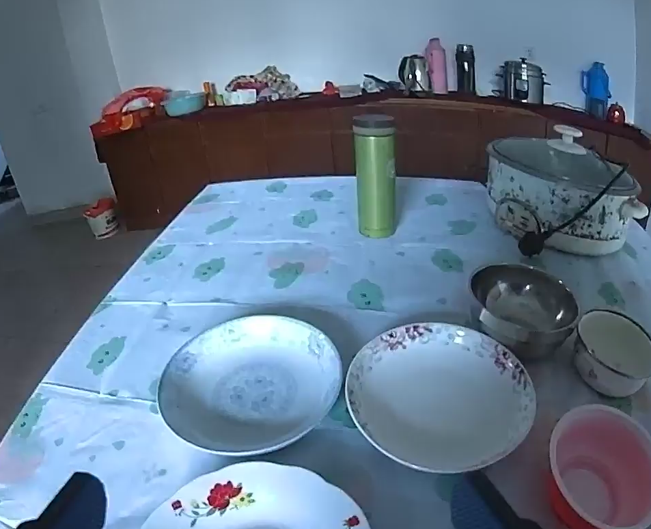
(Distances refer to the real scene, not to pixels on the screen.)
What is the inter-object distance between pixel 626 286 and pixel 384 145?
417mm

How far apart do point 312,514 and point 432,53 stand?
2.495 metres

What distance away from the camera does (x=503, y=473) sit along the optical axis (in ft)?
0.959

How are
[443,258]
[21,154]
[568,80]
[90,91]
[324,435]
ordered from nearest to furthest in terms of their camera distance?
[324,435] < [443,258] < [568,80] < [90,91] < [21,154]

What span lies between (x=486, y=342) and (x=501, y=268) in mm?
107

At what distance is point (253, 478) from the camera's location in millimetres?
280

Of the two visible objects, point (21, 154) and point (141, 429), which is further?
point (21, 154)

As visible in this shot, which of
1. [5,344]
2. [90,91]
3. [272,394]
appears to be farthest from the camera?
[90,91]

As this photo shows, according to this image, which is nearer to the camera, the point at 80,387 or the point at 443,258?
the point at 80,387

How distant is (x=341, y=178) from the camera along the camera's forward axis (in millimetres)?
900

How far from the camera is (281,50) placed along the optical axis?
2467 mm

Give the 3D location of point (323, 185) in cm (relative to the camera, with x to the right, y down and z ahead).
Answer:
(-0.2, -16.7, 87.0)

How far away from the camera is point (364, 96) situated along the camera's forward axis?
2288 millimetres

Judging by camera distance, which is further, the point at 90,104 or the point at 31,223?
the point at 31,223

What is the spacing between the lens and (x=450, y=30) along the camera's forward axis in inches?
86.63

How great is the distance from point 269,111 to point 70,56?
1.828 meters

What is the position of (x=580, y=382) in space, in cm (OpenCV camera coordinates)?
(27.4, 10.6, 37.1)

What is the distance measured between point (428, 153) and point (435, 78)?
1.568 ft

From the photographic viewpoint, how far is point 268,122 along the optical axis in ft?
7.703

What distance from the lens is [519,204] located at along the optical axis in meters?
0.605

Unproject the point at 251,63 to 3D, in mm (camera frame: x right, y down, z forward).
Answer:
(-445, -1364, 2546)

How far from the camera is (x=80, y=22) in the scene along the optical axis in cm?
241.6

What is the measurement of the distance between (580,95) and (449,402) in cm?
273.2
